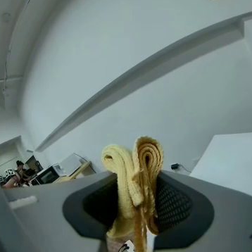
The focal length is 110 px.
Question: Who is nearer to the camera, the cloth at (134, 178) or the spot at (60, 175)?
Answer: The cloth at (134, 178), I think.

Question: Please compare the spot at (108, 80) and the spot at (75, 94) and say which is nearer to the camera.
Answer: The spot at (108, 80), by the look of it.

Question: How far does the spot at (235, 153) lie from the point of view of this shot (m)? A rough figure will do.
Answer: The spot at (235, 153) sits about 0.16 m away.

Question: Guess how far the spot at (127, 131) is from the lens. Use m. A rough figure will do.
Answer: About 1.22 m from the camera.

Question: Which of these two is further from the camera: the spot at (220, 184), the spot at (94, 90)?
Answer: The spot at (94, 90), I'd say.

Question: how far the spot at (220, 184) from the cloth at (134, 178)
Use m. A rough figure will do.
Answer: I get 0.17 m.

